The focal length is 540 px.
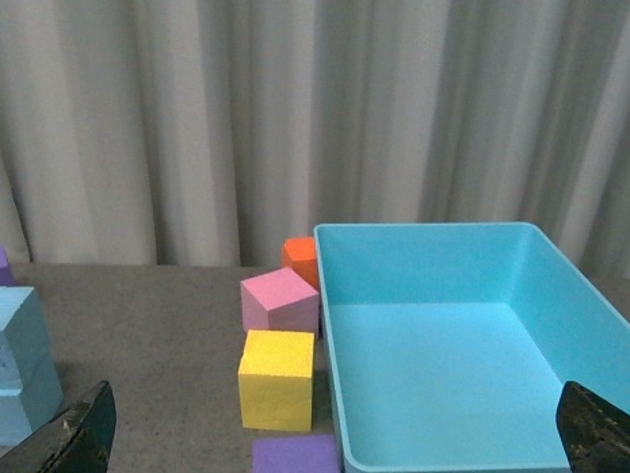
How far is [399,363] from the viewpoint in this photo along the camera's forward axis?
20.93 inches

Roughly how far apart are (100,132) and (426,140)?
14.81 inches

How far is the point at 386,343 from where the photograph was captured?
56.1cm

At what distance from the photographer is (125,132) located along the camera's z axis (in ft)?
2.068

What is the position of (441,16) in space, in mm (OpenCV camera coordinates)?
(129, -226, 581)

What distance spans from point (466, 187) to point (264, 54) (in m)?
0.305

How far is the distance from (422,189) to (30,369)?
47.1 centimetres

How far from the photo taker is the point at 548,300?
1.801ft

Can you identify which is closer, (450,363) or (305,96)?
(450,363)

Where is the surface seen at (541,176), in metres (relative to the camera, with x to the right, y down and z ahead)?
(0.279, -0.073, 0.692)

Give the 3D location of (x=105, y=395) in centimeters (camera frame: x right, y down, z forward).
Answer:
(-3.7, 2.8, 9.1)

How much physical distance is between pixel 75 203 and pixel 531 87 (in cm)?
55.8

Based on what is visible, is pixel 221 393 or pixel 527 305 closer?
pixel 221 393

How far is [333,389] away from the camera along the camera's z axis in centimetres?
38.1

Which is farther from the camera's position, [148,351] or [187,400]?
[148,351]

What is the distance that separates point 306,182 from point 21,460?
0.615 m

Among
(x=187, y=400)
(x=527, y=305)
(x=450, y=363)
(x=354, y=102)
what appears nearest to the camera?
(x=187, y=400)

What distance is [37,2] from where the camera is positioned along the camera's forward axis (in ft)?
1.818

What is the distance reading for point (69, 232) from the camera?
2.265 ft

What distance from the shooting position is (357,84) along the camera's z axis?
2.201 feet

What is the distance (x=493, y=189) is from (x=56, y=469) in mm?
672

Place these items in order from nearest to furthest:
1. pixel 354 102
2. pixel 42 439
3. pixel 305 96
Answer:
pixel 42 439 → pixel 305 96 → pixel 354 102

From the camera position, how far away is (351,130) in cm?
69.4
